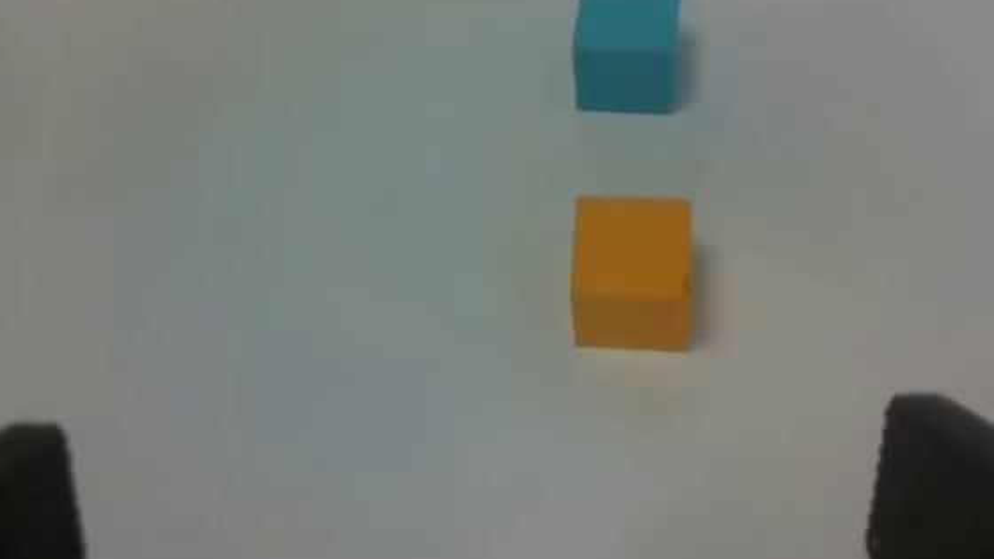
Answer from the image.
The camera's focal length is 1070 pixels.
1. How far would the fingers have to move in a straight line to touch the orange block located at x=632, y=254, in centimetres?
24.6
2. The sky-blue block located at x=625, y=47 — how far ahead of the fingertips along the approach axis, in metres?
0.299
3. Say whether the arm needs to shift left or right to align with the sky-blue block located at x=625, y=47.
right
